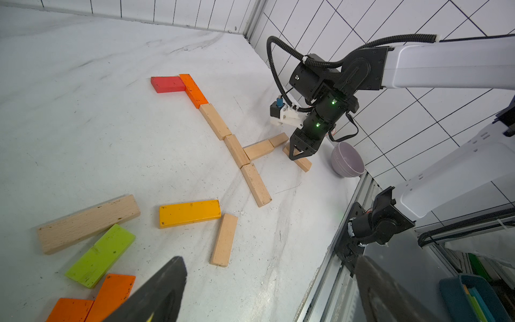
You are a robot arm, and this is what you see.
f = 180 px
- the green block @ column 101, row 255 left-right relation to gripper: left
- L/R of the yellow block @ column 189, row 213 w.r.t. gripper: left
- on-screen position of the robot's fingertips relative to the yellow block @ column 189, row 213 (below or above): below
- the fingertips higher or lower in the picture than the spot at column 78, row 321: higher
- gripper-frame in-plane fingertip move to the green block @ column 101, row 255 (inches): 7.7 to the left and 3.9 down
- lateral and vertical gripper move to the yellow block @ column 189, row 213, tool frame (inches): 4.7 to the left and 4.2 down
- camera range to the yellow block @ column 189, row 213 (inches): 11.1
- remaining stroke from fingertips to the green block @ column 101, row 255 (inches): 3.2
